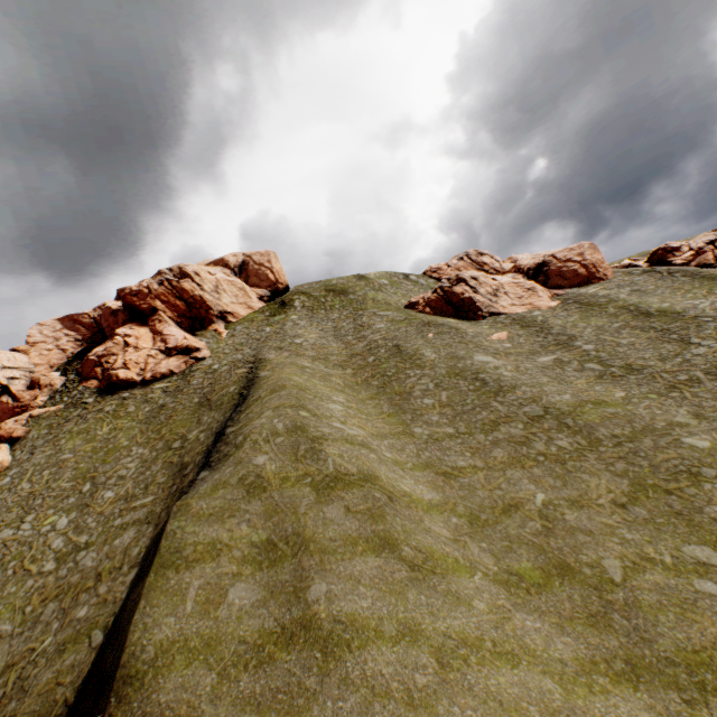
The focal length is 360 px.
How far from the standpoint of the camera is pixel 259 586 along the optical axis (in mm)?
12758

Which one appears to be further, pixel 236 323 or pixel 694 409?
pixel 236 323

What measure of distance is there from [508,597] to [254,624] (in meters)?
8.79

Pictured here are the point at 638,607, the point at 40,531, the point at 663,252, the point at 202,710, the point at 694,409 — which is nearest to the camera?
the point at 202,710

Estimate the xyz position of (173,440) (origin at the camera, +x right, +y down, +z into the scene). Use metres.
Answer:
(-15.94, 7.08, 30.81)

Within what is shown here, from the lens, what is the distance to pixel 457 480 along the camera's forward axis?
1903cm

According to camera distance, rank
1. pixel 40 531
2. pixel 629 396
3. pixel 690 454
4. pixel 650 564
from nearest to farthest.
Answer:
pixel 650 564
pixel 690 454
pixel 629 396
pixel 40 531

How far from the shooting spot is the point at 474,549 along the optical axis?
1480 centimetres

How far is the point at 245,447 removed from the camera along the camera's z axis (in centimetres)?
1958

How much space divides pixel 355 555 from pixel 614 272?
47924mm

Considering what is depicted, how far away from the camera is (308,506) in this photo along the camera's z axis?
15695mm

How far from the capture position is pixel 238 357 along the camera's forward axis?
42.5 metres

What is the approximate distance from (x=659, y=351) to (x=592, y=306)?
11398mm

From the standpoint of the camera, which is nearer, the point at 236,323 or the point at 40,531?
the point at 40,531

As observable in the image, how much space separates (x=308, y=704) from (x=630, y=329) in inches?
1334

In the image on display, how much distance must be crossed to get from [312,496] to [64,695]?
1223cm

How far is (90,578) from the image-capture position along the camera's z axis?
2017cm

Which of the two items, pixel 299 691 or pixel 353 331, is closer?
pixel 299 691

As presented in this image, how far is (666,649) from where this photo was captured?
1110 centimetres

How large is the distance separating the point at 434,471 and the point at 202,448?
16.9 m

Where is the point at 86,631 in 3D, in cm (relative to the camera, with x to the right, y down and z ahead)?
(-1289, 1295, 1702)

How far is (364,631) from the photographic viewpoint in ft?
35.5

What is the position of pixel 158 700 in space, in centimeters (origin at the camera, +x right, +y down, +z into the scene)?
(-554, 948, 993)
